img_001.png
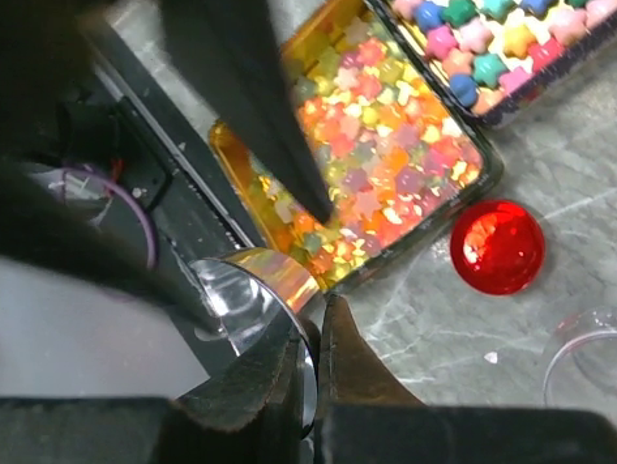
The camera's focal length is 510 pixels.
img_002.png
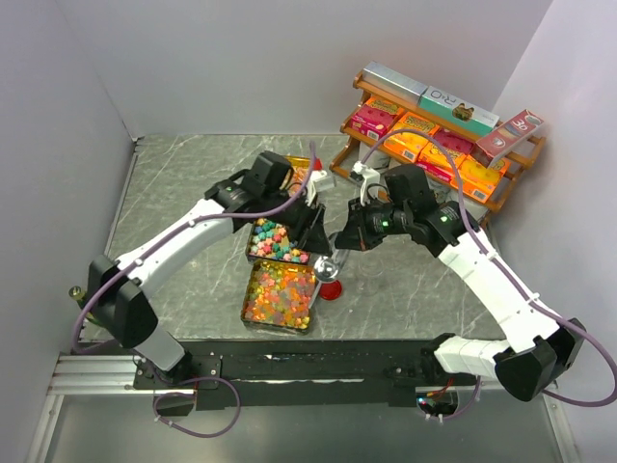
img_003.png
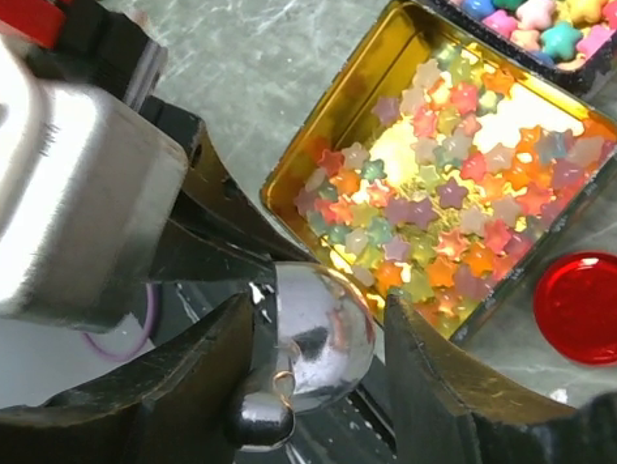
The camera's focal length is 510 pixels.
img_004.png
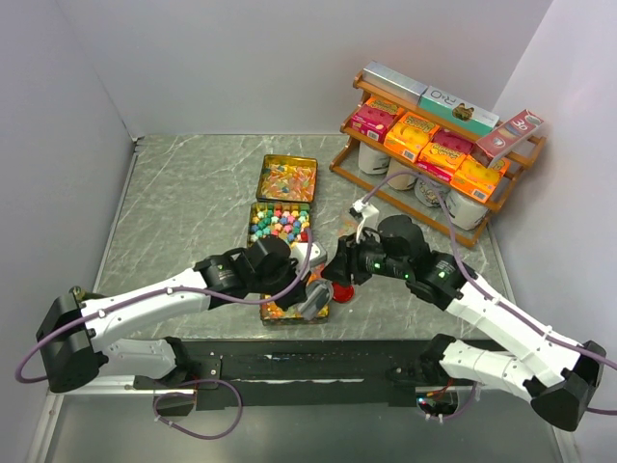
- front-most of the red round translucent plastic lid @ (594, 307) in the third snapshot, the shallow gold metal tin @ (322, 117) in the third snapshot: the red round translucent plastic lid
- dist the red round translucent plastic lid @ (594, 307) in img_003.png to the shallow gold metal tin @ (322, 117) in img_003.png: 214 mm
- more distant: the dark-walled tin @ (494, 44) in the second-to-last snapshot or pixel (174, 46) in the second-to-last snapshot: pixel (174, 46) in the second-to-last snapshot
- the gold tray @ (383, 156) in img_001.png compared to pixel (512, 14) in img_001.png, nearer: pixel (512, 14) in img_001.png
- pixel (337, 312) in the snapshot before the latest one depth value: 181 mm
